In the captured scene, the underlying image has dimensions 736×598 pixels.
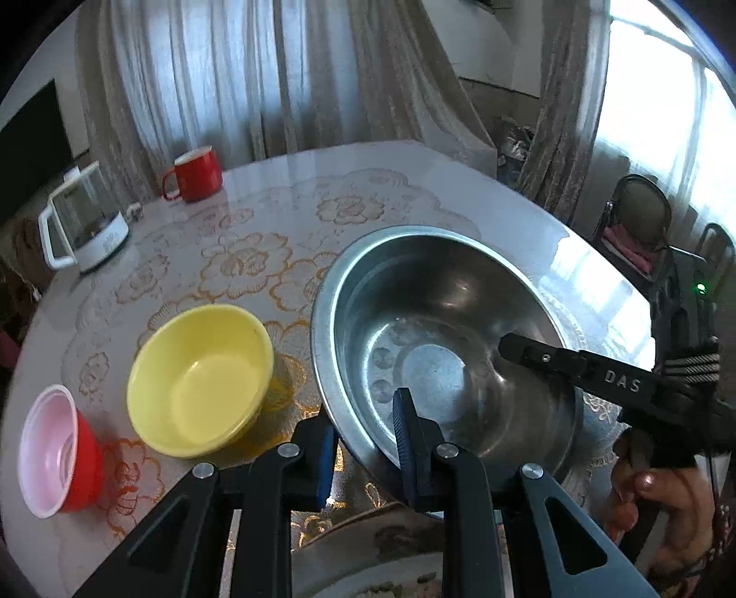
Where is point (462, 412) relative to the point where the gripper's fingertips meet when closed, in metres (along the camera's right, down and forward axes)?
(0.062, 0.024, 0.037)

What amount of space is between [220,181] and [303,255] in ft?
1.041

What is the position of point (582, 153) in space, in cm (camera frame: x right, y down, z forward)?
(158.3, -122.0, 133.0)

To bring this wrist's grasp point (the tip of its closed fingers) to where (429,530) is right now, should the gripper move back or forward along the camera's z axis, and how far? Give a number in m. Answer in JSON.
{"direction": "back", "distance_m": 0.027}

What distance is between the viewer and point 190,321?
0.616ft

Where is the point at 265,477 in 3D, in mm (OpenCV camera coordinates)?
(-27, 42, 63)

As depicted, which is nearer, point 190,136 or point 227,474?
point 227,474

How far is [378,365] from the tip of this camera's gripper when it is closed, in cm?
3.8

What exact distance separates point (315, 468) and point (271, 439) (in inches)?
4.53

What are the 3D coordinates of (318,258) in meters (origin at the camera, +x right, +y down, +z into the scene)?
(-0.051, -0.066, 0.293)

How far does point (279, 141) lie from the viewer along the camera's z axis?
134.6 centimetres

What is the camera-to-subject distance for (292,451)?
0.074m

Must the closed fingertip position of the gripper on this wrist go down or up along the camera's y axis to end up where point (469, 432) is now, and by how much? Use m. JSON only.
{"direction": "down", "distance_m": 0.036}

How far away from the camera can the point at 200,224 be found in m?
0.361

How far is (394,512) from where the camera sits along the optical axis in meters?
0.109

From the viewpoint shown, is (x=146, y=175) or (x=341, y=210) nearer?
(x=341, y=210)

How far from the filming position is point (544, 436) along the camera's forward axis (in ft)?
0.445

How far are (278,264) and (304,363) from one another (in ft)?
0.426

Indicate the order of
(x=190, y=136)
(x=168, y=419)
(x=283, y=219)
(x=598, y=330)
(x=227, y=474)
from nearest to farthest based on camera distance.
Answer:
(x=227, y=474) < (x=168, y=419) < (x=598, y=330) < (x=283, y=219) < (x=190, y=136)

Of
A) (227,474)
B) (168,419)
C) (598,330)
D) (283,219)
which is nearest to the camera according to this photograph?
(227,474)

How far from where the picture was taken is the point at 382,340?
0.178 meters

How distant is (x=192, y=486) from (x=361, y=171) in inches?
20.48

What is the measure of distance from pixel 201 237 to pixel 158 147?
139.7 cm

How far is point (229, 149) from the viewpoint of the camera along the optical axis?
1.219m

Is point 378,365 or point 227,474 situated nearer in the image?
point 227,474

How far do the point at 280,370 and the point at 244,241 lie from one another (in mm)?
199

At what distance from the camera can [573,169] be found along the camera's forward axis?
146.2 cm
